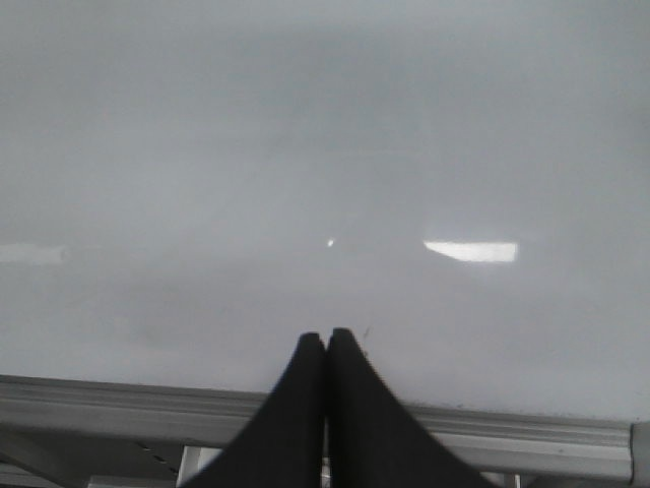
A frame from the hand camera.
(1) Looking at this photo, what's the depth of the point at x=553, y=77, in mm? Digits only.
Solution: 155
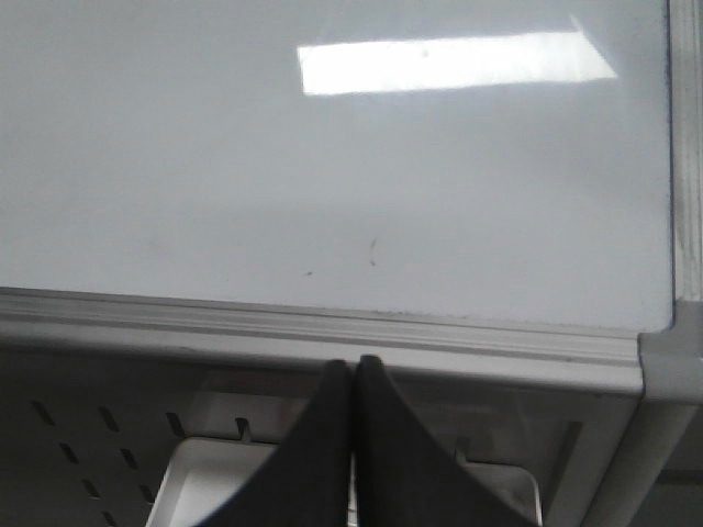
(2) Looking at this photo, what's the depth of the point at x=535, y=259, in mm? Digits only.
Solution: 180
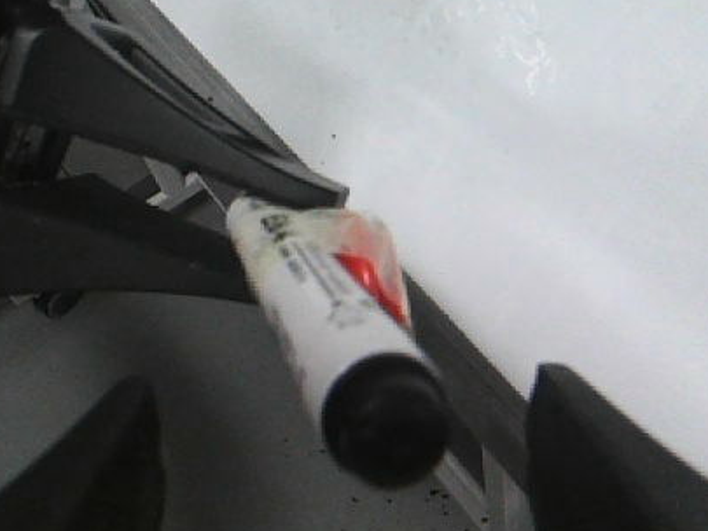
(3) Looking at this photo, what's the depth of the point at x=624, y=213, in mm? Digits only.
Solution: 240
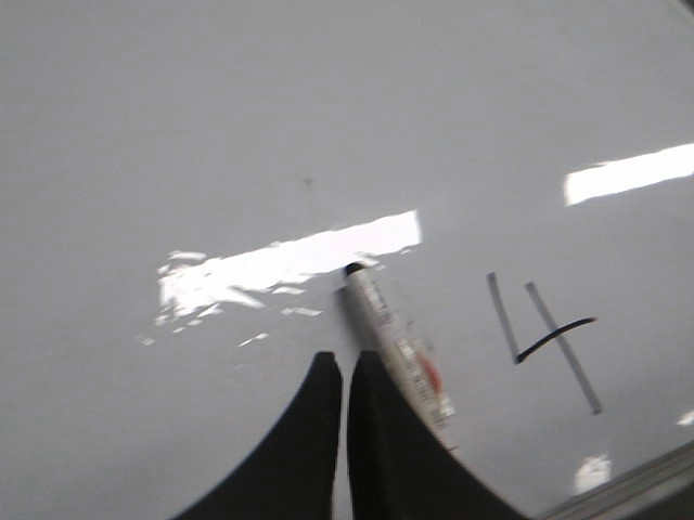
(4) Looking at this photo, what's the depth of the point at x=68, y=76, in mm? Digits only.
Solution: 327
